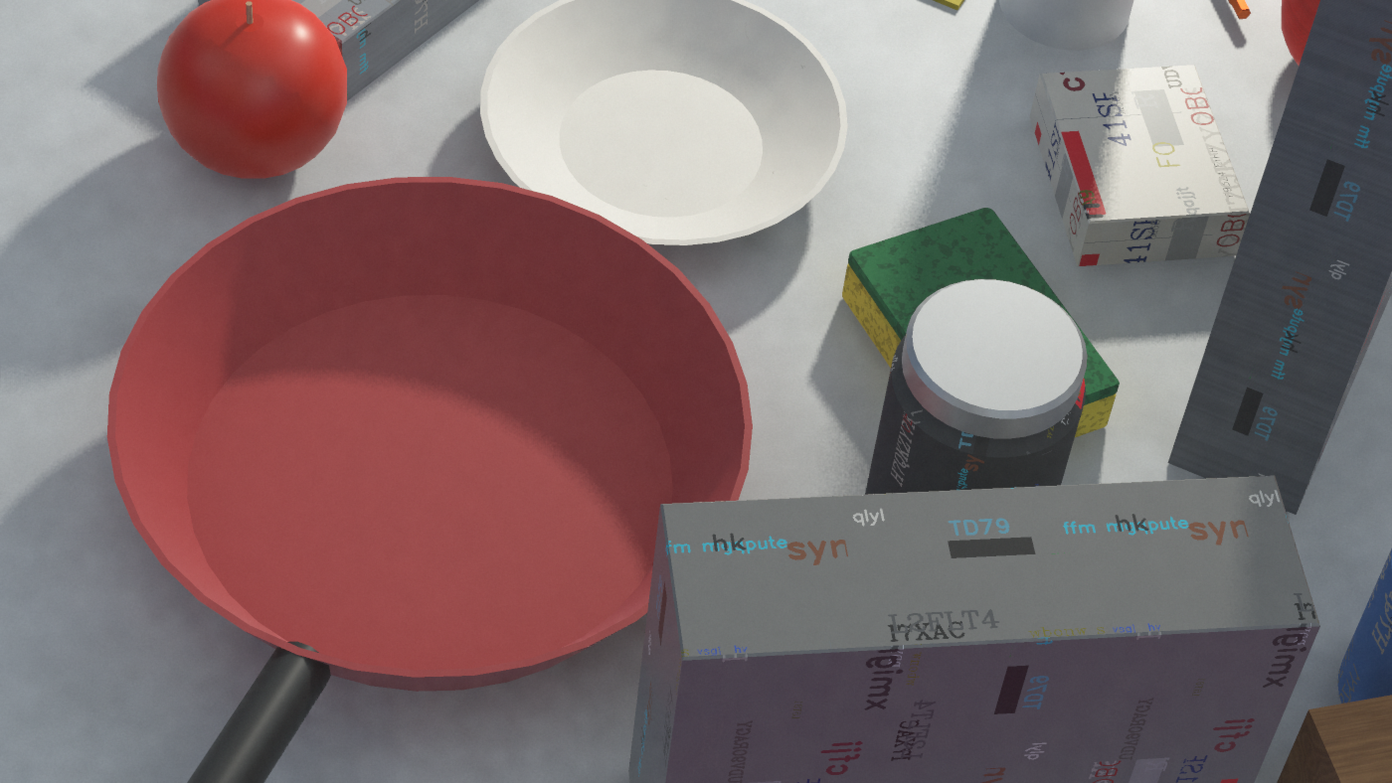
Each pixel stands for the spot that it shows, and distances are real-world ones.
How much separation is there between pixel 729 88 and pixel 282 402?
0.257 meters

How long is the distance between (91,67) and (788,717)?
0.501 metres

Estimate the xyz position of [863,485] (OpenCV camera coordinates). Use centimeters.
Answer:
(6.5, 3.7, 116.5)

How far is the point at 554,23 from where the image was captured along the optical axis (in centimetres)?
128.5

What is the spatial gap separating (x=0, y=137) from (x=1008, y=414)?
471 mm

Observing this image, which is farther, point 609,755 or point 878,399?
point 878,399

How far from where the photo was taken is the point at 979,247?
1.212m

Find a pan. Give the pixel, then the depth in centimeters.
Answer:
(419, 437), 115.7 centimeters

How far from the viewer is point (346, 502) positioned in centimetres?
113.4

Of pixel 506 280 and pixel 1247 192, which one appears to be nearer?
pixel 506 280

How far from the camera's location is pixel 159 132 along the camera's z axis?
125.4 centimetres

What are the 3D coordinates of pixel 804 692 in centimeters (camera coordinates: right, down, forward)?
(3.4, 9.4, 93.4)

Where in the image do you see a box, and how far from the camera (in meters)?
(1137, 165), 1.249 meters

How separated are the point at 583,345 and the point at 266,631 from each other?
0.194 m

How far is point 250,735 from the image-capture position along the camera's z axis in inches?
39.69

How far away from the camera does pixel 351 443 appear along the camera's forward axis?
115.2cm

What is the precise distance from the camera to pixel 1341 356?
1.100 metres

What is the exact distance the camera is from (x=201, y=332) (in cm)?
115.5

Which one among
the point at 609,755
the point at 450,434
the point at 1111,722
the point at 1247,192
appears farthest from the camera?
the point at 1247,192
